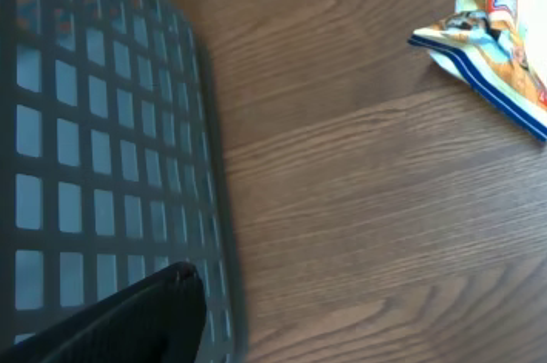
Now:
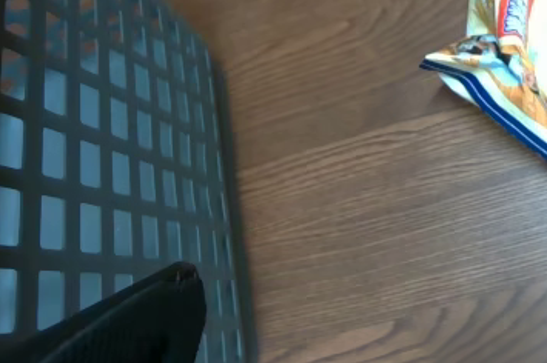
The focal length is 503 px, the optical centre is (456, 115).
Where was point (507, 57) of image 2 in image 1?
[497, 33]
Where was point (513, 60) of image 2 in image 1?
[503, 36]
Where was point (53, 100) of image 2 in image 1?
[26, 77]
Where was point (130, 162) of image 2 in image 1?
[110, 141]
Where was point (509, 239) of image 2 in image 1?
[499, 216]
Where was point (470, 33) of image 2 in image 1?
[459, 9]
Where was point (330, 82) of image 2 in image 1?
[317, 60]
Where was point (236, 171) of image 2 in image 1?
[223, 151]
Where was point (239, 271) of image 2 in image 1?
[227, 251]
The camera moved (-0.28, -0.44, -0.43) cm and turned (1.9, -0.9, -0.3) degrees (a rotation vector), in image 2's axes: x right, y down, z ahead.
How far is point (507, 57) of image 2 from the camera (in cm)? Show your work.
Match in image 1: (497, 33)
Lens distortion: small
Without the rotation = (497, 33) rotated by (-1.9, 0.9, 0.3) degrees = (505, 50)
Disparity in y = 50 − 57 = -7 px, too small to triangulate
Estimated depth ≈ 37.8 cm
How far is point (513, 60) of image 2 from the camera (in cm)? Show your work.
Match in image 1: (503, 36)
Lens distortion: small
Without the rotation = (503, 36) rotated by (-1.9, 0.9, 0.3) degrees = (511, 53)
Disparity in y = 53 − 60 = -7 px, too small to triangulate
Estimated depth ≈ 37.7 cm
